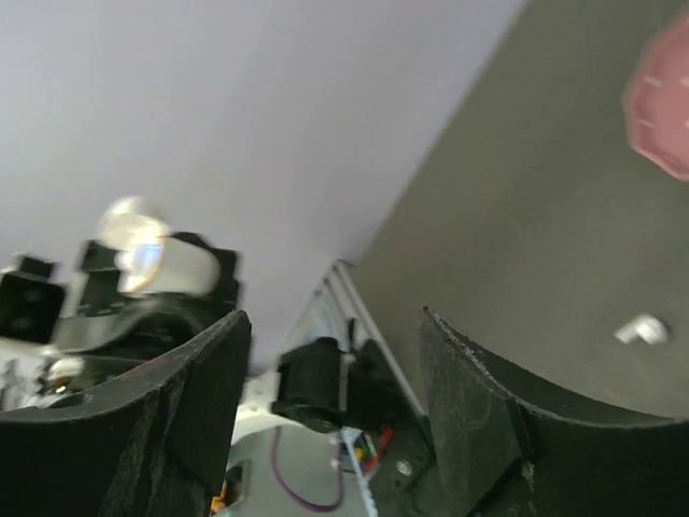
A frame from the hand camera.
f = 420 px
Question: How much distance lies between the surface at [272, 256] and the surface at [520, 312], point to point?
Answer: About 438 mm

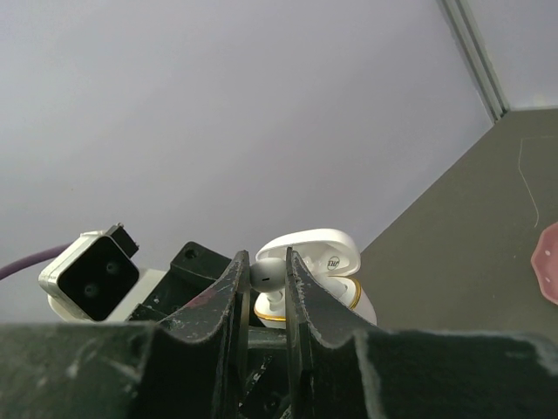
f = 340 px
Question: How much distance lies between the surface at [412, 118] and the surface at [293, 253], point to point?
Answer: About 662 mm

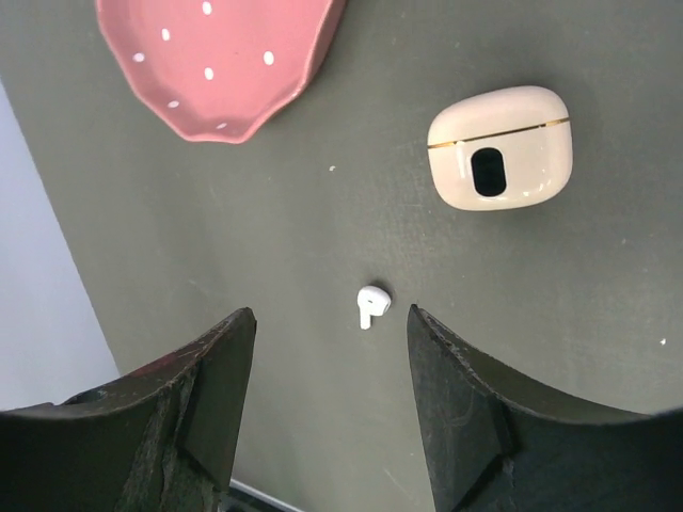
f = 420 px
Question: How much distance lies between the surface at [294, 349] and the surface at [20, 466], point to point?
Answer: About 262 mm

